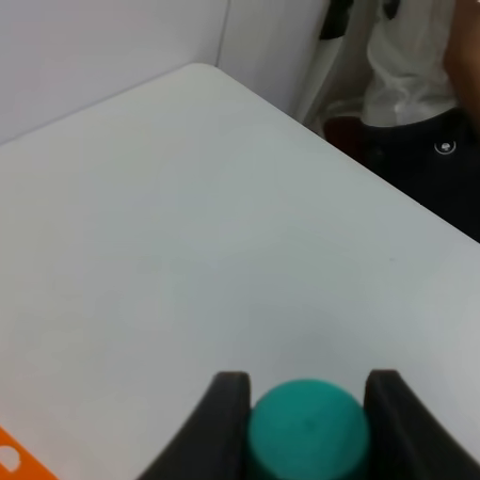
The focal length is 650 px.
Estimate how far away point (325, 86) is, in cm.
102.9
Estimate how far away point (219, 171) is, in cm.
58.8
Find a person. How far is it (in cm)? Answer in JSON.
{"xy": [476, 107], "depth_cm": 91.9}
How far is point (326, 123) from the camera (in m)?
1.055
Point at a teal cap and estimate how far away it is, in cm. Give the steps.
Position in the image: (307, 442)
Edge pixels: (248, 445), (369, 445)
Apparent span = 369 - 248 = 121 px
True span ~ 2.0 cm
Distance = focal length * true span / apparent span = 650 * 2.0 / 121 = 10.7 cm
